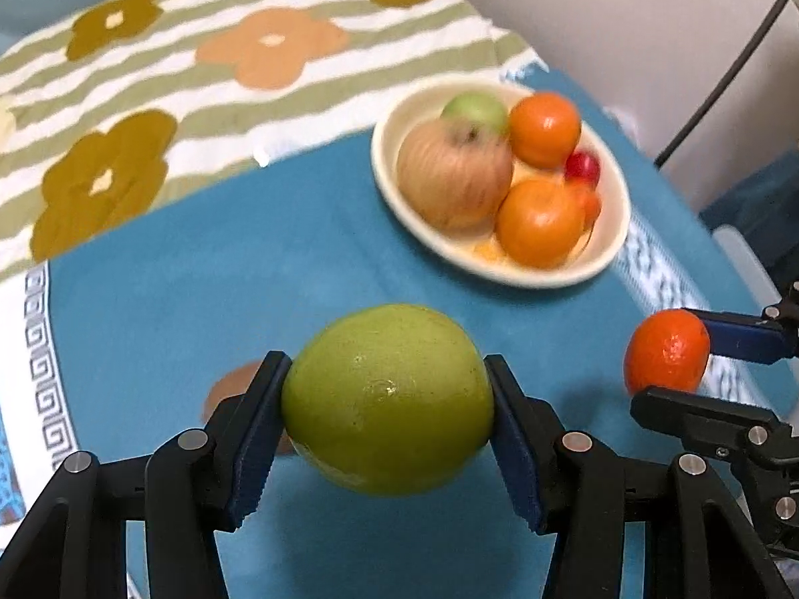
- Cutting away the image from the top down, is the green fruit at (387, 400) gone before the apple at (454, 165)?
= no
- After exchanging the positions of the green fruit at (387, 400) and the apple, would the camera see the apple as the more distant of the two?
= no
